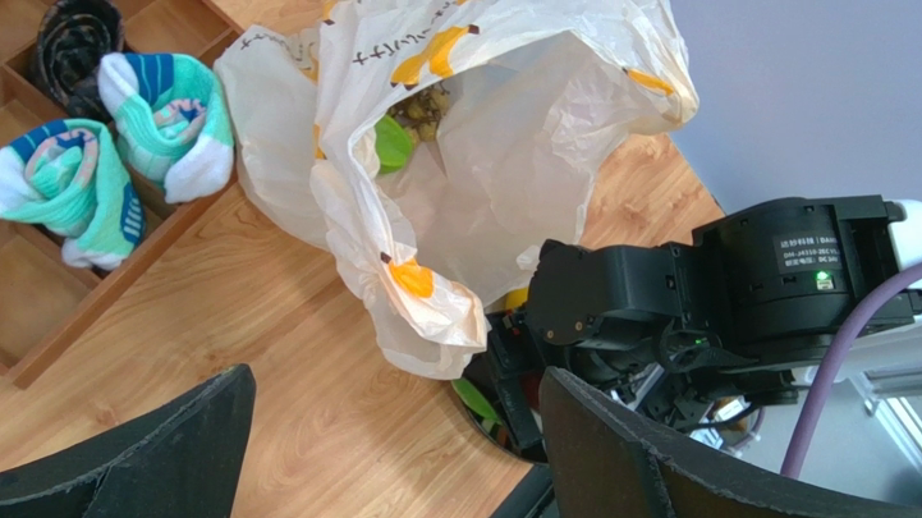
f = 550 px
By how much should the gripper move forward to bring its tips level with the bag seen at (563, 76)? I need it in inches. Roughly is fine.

14 inches or so.

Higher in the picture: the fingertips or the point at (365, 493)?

The fingertips are higher in the picture.

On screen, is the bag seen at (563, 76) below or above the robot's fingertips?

The bag seen at (563, 76) appears above the robot's fingertips in the photo.

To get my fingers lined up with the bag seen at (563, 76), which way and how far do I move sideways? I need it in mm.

Roughly 129 millimeters right.

